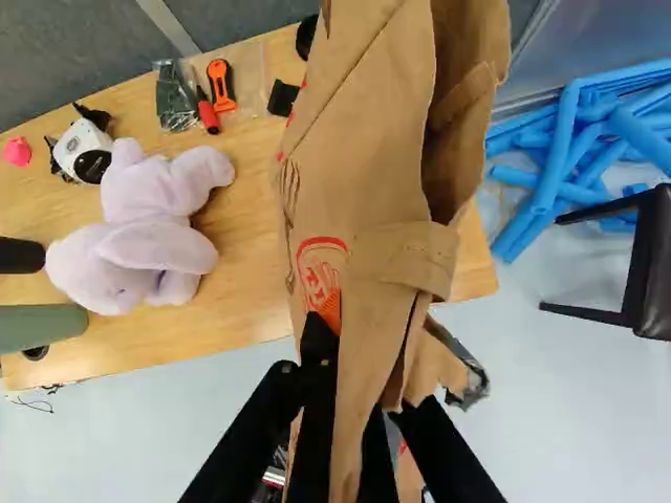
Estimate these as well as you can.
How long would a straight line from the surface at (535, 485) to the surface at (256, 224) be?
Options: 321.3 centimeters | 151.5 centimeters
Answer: 151.5 centimeters
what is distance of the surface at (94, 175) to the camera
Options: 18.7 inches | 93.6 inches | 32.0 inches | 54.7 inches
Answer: 18.7 inches
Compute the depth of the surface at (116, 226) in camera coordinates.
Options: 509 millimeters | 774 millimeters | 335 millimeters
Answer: 335 millimeters
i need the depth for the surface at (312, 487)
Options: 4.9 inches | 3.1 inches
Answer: 3.1 inches
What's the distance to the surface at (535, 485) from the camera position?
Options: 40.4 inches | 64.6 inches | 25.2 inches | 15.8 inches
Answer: 40.4 inches
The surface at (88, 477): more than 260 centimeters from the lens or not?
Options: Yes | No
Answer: No
